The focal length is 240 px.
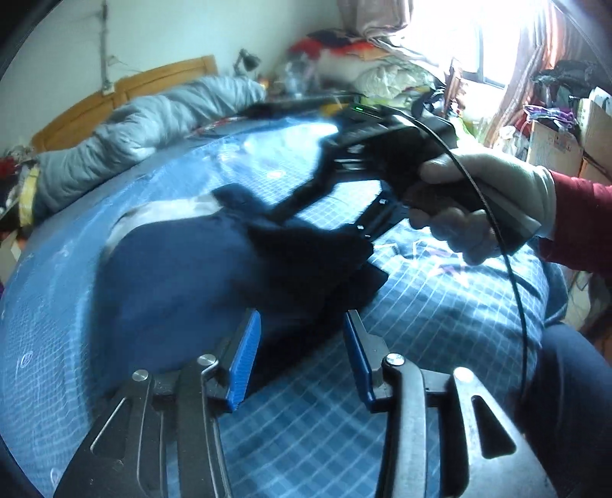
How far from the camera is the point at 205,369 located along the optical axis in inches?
2.85

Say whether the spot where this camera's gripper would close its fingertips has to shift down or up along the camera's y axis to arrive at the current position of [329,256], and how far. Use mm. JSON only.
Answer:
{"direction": "up", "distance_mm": 34}

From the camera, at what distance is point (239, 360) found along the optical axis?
79 millimetres

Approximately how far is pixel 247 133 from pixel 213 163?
1.042 ft

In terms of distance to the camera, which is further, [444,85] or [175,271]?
[444,85]

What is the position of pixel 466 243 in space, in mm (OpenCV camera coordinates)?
(119, -9, 143)

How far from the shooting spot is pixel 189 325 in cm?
16.6

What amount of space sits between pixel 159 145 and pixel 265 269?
1.176 metres

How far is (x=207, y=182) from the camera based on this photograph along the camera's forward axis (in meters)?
0.506

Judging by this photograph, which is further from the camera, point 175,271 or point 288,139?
point 288,139

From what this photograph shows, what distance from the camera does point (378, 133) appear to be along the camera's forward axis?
140mm

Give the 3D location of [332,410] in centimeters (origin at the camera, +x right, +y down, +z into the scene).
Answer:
(2.1, 11.3, 14.5)

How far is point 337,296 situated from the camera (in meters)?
0.219

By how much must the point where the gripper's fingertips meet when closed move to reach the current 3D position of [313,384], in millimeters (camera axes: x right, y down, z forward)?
(7, 65, 33)

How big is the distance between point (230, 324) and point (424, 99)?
1569mm

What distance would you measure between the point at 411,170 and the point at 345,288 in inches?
4.86

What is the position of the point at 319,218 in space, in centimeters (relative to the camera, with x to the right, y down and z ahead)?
(2.3, -5.5, 34.3)

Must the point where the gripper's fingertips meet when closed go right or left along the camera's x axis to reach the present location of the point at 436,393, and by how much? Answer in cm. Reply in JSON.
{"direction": "right", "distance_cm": 4.3}

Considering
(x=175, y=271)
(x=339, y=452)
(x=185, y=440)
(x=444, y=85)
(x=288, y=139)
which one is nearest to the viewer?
(x=185, y=440)

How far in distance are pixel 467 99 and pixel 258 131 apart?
1.517 meters

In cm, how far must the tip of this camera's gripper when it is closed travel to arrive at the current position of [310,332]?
7.5

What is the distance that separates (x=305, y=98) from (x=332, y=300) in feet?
4.488

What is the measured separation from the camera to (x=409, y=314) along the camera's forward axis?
0.199 meters

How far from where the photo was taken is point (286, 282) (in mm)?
204

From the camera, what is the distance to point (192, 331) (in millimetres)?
163

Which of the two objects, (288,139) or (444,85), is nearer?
(288,139)

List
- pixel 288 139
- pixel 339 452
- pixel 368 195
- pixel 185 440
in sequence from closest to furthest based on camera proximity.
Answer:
1. pixel 185 440
2. pixel 339 452
3. pixel 368 195
4. pixel 288 139
